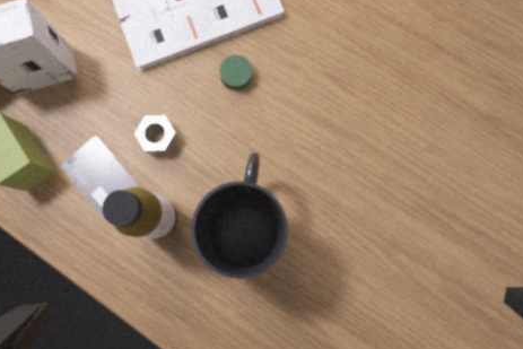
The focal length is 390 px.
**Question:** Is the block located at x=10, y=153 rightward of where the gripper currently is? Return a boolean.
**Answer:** false

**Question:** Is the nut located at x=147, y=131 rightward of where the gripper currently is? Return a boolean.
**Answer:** false

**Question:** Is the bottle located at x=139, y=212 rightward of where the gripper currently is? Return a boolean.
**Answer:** false

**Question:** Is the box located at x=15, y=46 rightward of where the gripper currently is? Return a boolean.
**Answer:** false

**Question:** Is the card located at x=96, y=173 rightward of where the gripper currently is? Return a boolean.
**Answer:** false

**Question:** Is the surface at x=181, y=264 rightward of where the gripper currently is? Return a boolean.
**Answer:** false

